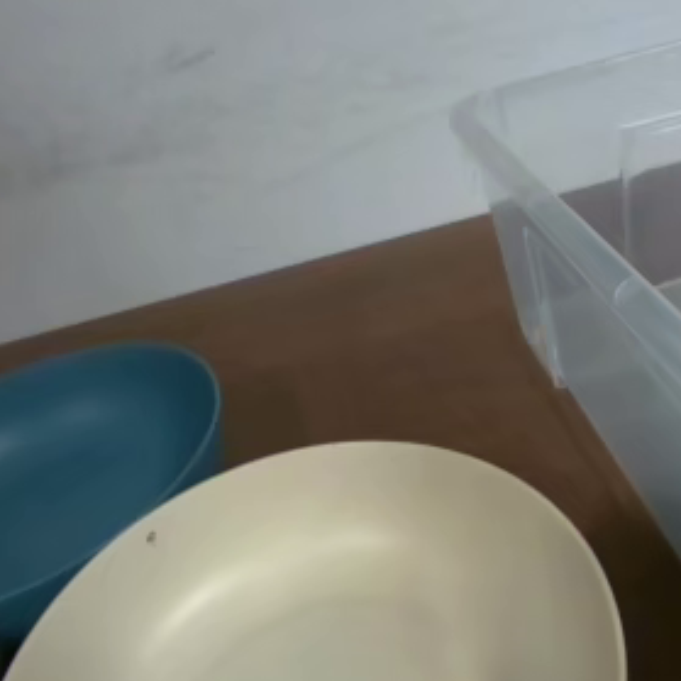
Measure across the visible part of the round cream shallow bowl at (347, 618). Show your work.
True size ≈ 19.5 cm
Edges: (50, 607), (613, 607)
Size in the image = 613 − 50 = 563 px
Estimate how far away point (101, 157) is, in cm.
57.2
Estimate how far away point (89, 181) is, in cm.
57.9
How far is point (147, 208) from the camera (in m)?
0.594
